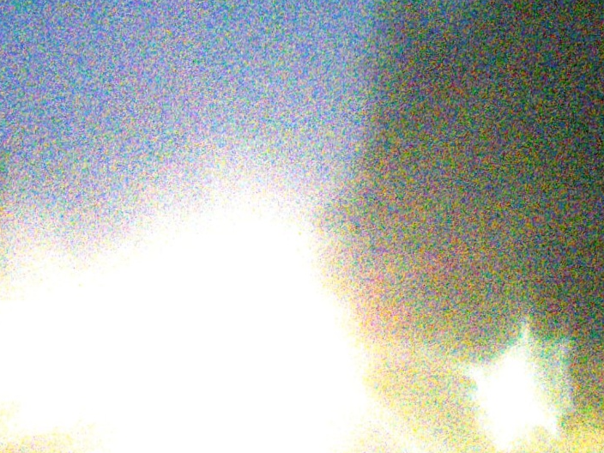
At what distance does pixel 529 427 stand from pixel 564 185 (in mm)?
18205

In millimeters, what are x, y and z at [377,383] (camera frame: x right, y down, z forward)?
(1619, 3199, 29525)

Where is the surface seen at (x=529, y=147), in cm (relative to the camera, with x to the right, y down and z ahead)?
(535, -176, 3273)

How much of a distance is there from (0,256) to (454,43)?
1957cm

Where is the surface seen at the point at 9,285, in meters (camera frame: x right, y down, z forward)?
(-8.93, 1.72, 42.42)

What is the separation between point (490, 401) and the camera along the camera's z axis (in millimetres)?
16466

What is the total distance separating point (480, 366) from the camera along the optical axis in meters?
16.6

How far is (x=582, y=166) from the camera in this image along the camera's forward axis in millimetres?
28719

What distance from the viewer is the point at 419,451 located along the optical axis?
1717 centimetres

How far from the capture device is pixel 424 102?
30261 millimetres

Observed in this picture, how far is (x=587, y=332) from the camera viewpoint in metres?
33.2

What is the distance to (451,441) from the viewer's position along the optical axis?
16889mm

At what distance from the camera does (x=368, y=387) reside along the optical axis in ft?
97.1

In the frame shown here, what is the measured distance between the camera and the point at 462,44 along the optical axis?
2808 centimetres
